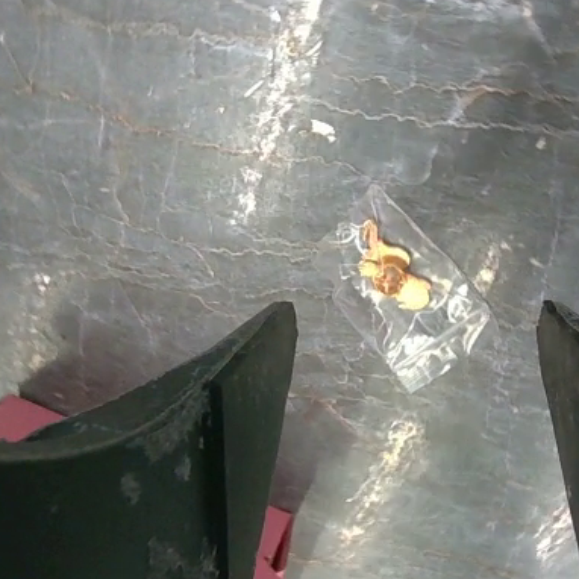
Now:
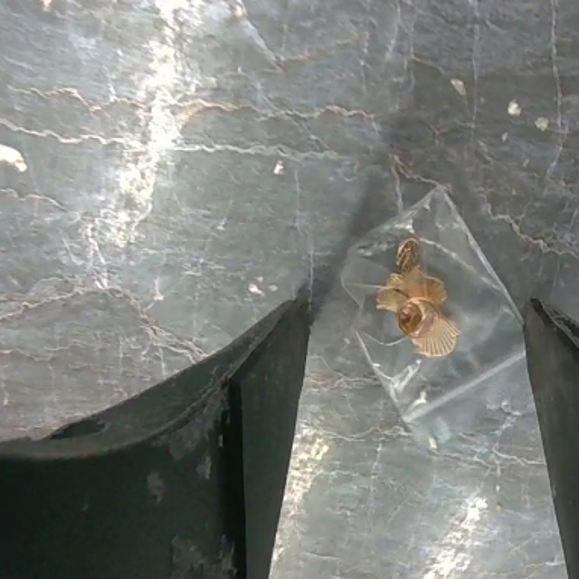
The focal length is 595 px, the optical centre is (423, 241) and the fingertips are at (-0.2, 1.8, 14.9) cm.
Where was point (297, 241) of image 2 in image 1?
[548, 206]
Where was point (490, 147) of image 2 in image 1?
out of view
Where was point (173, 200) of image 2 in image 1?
[448, 169]
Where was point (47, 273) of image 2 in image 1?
[336, 226]
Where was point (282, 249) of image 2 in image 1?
[534, 212]
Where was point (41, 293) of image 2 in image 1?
[329, 242]
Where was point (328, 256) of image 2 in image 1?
[573, 220]
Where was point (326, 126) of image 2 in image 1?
out of view
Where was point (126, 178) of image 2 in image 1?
[413, 149]
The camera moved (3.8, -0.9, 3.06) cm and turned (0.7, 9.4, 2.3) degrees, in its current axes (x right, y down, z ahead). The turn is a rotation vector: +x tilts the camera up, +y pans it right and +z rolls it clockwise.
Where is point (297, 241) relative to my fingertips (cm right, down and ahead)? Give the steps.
Same point in image 1: (548, 206)
Lens distortion: small
Corrected for the turn = (548, 206) rotated by (-0.7, -9.4, -2.3) degrees = (447, 211)
Parallax in x = 447 - 297 = 150 px
Pixels from centre = 447 - 423 = 24 px
Depth = (focal length * move right - pixels from centre * move ahead) / parallax = (595 * 3.8 - 24 * 3.06) / 150 = (2261 - 73.44) / 150 = 2187.56 / 150 = 14.6 cm
Right of the camera = (x - centre x) * depth / focal length = (297 - 423) * 14.6 / 595 = -3.1 cm
Down from the camera = (y - centre y) * depth / focal length = (241 - 241) * 14.6 / 595 = 0.0 cm
From the fingertips = (right, down, depth) - fingertips = (-3.1, 0.0, 14.6) - (-0.2, 1.8, 14.9) = (-2.9, -1.8, -0.3) cm
Between the fingers? maybe
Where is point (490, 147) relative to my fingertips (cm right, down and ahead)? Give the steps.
Same point in image 1: out of view, so can't triangulate
Depth ~ 13.5 cm
Right of the camera = (x - centre x) * depth / focal length = (490 - 423) * 13.5 / 595 = 1.5 cm
Down from the camera = (y - centre y) * depth / focal length = (147 - 241) * 13.5 / 595 = -2.1 cm
From the fingertips = (right, down, depth) - fingertips = (1.5, -2.1, 13.5) - (-0.2, 1.8, 14.9) = (1.7, -3.9, -1.4) cm
Between the fingers? no
